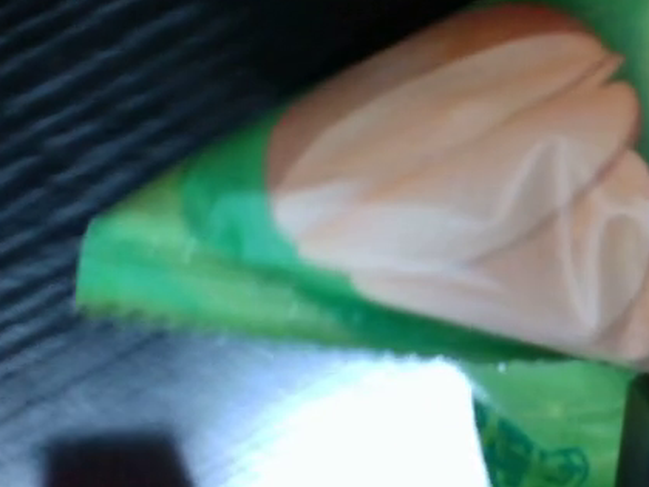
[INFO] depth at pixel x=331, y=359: 20 cm.
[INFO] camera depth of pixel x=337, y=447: 20 cm.
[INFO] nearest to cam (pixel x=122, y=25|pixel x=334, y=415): Pixel x=122, y=25.
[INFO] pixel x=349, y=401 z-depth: 20 cm.
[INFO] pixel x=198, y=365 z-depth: 19 cm.
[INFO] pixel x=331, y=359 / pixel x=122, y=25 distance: 8 cm.
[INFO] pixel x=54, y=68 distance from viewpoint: 17 cm.
